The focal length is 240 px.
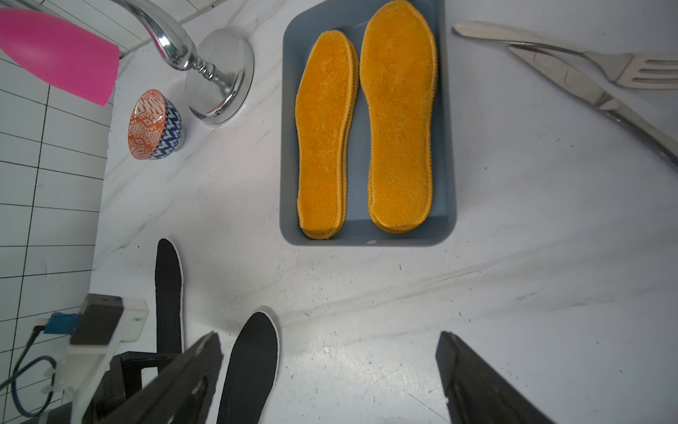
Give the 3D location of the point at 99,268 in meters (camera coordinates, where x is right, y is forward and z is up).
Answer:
(-0.545, 0.560, -0.125)

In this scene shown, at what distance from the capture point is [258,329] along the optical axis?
12.68 inches

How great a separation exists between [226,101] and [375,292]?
1.142 ft

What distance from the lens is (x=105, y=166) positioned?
2.125ft

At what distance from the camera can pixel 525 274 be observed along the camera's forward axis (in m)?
0.207

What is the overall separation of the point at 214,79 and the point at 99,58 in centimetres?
14.0

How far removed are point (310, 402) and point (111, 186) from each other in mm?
642

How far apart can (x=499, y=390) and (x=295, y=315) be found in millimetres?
268

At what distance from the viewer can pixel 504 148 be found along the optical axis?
0.223 m

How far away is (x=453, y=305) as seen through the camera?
9.02 inches

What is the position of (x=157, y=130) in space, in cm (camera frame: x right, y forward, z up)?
(-33.1, 45.7, 14.7)

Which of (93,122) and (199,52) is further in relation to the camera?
(93,122)

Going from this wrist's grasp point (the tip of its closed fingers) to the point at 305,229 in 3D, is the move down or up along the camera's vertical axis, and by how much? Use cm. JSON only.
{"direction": "up", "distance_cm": 3.1}

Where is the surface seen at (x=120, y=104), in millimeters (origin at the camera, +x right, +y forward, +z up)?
(-523, 593, 252)

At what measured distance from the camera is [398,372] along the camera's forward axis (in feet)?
0.803

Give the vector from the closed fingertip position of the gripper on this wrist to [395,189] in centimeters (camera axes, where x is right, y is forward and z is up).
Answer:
(6.7, 15.1, 7.2)

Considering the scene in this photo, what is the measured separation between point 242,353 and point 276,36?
442 mm

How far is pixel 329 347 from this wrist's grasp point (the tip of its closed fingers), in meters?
0.211

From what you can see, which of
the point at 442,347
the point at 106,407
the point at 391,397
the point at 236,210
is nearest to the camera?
the point at 442,347

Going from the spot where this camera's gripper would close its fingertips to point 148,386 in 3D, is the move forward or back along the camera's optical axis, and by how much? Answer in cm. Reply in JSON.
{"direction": "back", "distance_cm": 2.9}

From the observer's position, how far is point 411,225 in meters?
0.243

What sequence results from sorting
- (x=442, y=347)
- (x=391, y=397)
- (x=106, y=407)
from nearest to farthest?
(x=442, y=347)
(x=106, y=407)
(x=391, y=397)

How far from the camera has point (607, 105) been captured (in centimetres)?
19.1

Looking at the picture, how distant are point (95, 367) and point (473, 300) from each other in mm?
329

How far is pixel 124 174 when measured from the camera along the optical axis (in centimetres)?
54.9

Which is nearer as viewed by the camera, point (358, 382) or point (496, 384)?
point (496, 384)

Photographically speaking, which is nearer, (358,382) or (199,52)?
(358,382)
